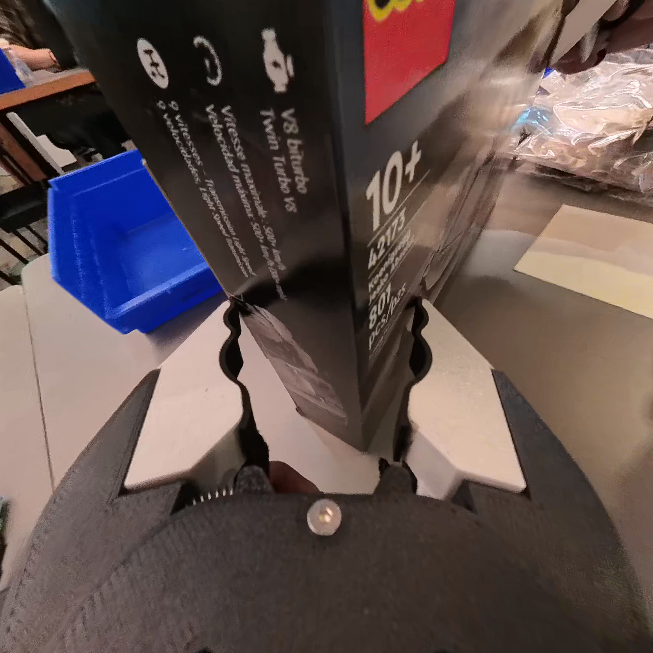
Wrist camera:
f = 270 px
Estimate how far from the lens point x=293, y=373 is. In cm, please. Round it. Digits only.

15

Determine whether the pale sheet at pixel x=593, y=254 is located at a distance greater than 72 centimeters from the camera.

No

Estimate how far from the lens the blue bin at pixel x=116, y=247 is. In cm, please. Round it. Digits only.

44

